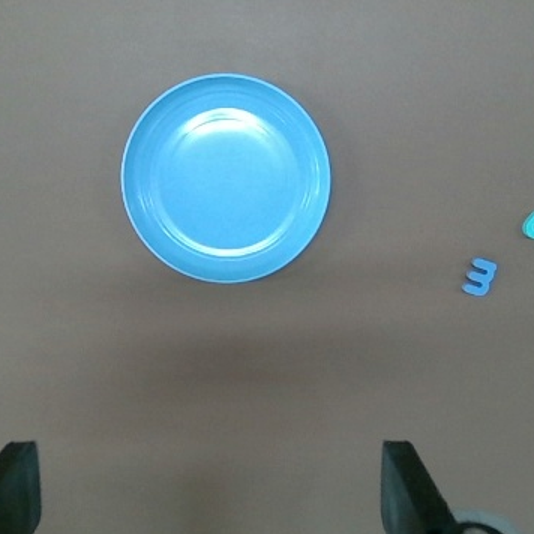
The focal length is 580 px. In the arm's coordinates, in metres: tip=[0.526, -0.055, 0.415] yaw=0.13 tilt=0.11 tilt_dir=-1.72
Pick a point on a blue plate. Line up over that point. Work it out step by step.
Blue plate: at (225, 171)
Spot straight below the gripper: (251, 216)
Gap right in the picture: about -0.025 m
Gap up in the picture: about 0.044 m
Picture right, in the arm's axes = (cos(yaw), sin(yaw)) = (cos(0.13), sin(0.13)) = (0.992, 0.130)
Picture up, in the arm's axes = (-sin(yaw), cos(yaw)) = (-0.130, 0.992)
Move = gap right * picture right + gap up * picture up = -0.025 * (0.992, 0.130) + 0.044 * (-0.130, 0.992) = (-0.031, 0.040) m
Goal = tip + move = (0.526, -0.055) + (-0.031, 0.040) = (0.495, -0.015) m
Distance to move = sqrt((-0.031)^2 + 0.040^2) = 0.051 m
Lined up to begin with (within 0.02 m)? 0.051 >= 0.02, so no
